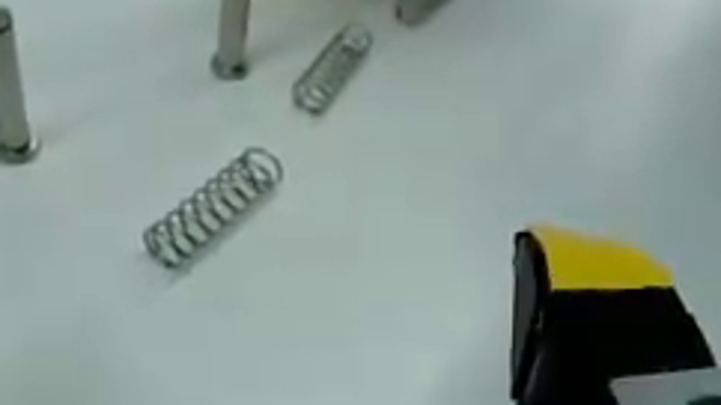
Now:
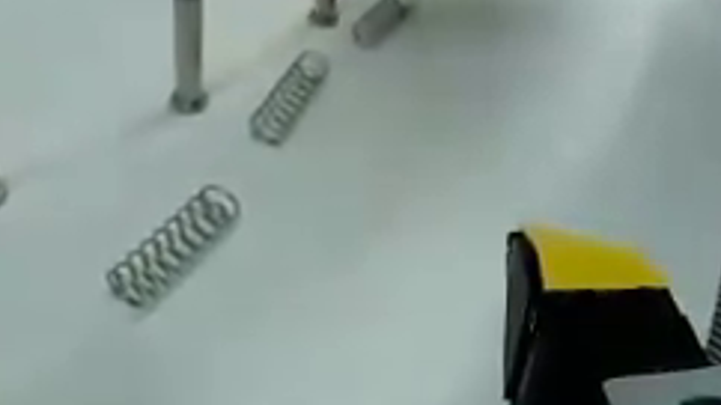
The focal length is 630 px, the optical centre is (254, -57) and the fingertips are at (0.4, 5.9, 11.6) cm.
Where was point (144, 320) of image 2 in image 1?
[179, 283]
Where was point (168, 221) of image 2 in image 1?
[208, 183]
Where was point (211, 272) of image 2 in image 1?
[249, 238]
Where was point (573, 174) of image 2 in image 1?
[606, 166]
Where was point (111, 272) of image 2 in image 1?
[148, 232]
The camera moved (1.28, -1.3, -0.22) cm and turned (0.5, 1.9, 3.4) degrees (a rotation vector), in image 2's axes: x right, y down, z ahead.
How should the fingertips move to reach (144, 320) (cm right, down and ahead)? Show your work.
In image 1: (179, 283)
Lens distortion: too large to triangulate
Estimated depth ≈ 16.9 cm
Right of the camera ≈ -3.4 cm
Down from the camera ≈ 11.7 cm
From the fingertips = (right, down, depth) - fingertips = (-3.4, 11.7, 16.9) - (0.4, 5.9, 11.6) = (-3.8, 5.8, 5.3) cm
Between the fingers? no
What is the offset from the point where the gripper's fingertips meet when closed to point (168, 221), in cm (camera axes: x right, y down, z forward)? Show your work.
In image 1: (208, 183)
Lens distortion: too large to triangulate
Estimated depth ≈ 19.8 cm
Right of the camera ≈ -2.9 cm
Down from the camera ≈ 9.5 cm
From the fingertips = (right, down, depth) - fingertips = (-2.9, 9.5, 19.8) - (0.4, 5.9, 11.6) = (-3.3, 3.6, 8.2) cm
Between the fingers? no
